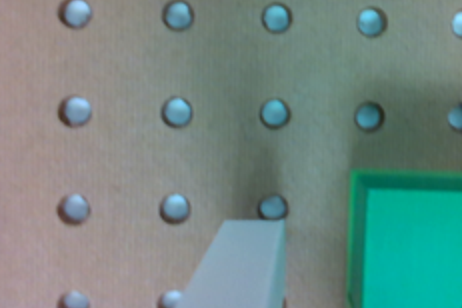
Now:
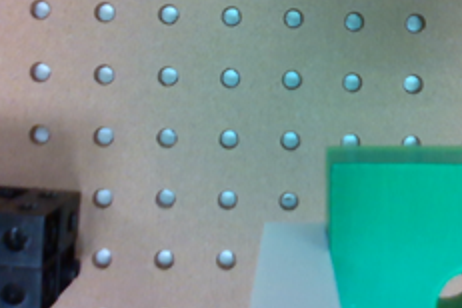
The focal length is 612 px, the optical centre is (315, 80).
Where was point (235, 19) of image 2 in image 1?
[183, 18]
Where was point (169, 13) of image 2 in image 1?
[75, 9]
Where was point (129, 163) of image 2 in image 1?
[13, 251]
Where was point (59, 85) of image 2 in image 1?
out of view
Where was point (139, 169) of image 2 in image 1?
[30, 260]
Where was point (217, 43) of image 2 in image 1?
[154, 57]
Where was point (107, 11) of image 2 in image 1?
out of view
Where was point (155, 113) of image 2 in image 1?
[54, 170]
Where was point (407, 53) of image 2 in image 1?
[453, 69]
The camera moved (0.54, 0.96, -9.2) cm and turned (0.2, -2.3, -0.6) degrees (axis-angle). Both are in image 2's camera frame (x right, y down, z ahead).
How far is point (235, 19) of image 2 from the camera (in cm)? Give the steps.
Match in image 1: (183, 18)
Lens distortion: small
Corrected for the turn = (183, 18) rotated by (-0.2, 2.3, 0.6) degrees = (209, 19)
Disparity in x = 209 - 235 = -26 px
Pixels from centre = 209 - 315 = -106 px
Depth = (focal length * move right - pixels from centre * move ahead) / disparity = (612 * 0.54 - (-106) * (-9.2)) / (-26) = (330.48 - 975.2) / (-26) = -644.72 / (-26) = 24.8 cm
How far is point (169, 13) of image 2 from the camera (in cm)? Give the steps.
Match in image 1: (75, 9)
Lens distortion: small
Corrected for the turn = (75, 9) rotated by (-0.2, 2.3, 0.6) degrees = (104, 10)
Disparity in x = 104 - 169 = -65 px
Pixels from centre = 104 - 315 = -211 px
Depth = (focal length * move right - pixels from centre * move ahead) / disparity = (612 * 0.54 - (-211) * (-9.2)) / (-65) = (330.48 - 1941.2) / (-65) = -1610.72 / (-65) = 24.8 cm
